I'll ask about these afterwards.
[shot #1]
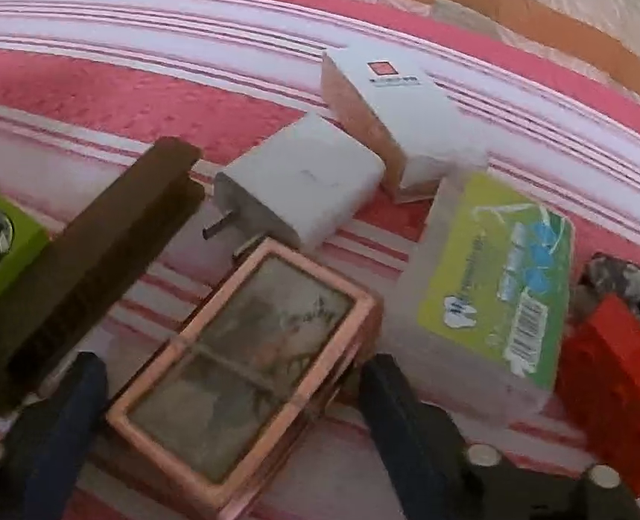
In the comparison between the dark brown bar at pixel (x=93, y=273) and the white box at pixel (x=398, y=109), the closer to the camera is the dark brown bar.
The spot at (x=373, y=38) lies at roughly 26 centimeters from the camera.
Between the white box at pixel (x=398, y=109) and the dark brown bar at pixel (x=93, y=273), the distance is 12 centimeters.
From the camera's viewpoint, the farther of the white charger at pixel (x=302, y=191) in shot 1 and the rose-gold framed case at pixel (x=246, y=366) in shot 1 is the white charger.
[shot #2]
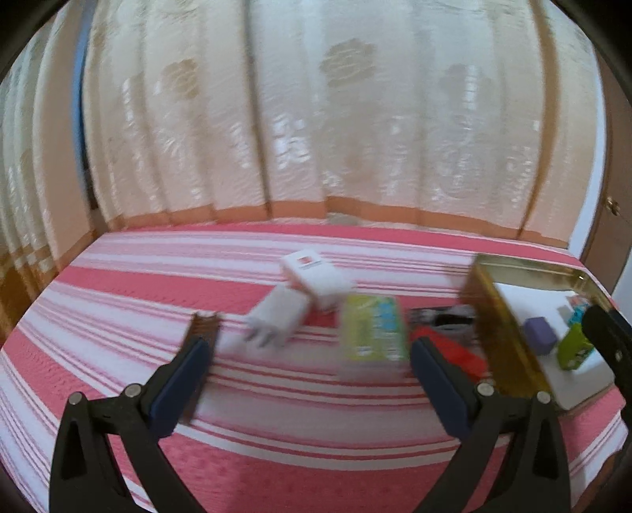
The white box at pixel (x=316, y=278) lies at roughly 23 centimeters from the camera.
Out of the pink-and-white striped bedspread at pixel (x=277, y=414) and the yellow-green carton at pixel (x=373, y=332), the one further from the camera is the yellow-green carton.
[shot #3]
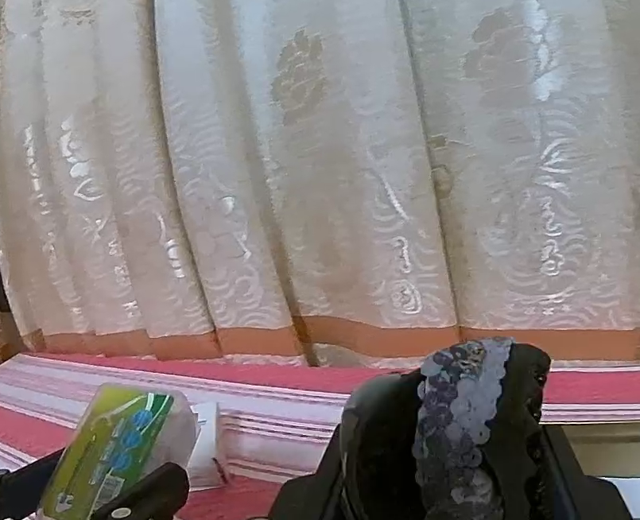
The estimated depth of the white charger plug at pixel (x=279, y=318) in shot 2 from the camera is 19 centimeters.
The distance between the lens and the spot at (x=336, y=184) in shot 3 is 41 centimeters.
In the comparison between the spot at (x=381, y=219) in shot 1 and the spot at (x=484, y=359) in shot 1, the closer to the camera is the spot at (x=484, y=359) in shot 1.
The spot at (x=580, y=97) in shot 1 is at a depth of 27 centimeters.
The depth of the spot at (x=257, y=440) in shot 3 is 35 centimeters.
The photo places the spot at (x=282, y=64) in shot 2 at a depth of 23 centimeters.
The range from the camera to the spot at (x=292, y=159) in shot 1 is 15 centimeters.
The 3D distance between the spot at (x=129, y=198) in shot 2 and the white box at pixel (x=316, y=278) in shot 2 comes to 40 centimeters.
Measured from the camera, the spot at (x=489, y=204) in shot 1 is 14 centimeters away.
